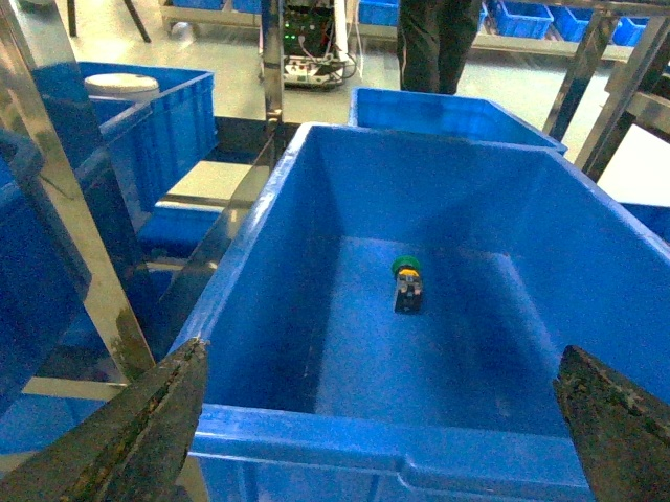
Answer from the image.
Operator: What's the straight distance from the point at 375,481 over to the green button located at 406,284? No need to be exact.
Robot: ~0.33 metres.
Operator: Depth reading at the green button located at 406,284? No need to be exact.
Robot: ~0.51 metres.
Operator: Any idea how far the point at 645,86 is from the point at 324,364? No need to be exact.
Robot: ~0.86 metres.
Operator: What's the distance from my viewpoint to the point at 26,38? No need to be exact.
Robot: ~0.20 metres.
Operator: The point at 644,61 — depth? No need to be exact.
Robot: ~0.81 metres.
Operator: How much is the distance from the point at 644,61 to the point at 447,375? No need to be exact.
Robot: ~0.78 metres.
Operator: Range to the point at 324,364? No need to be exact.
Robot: ~0.45 metres.
